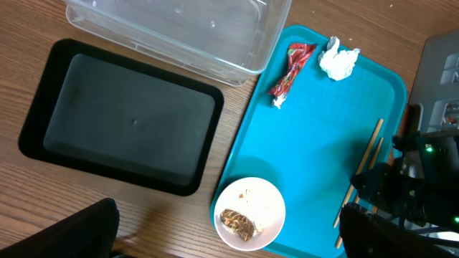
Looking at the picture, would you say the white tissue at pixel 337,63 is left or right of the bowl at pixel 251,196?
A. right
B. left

A

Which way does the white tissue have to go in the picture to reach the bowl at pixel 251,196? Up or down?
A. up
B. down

B

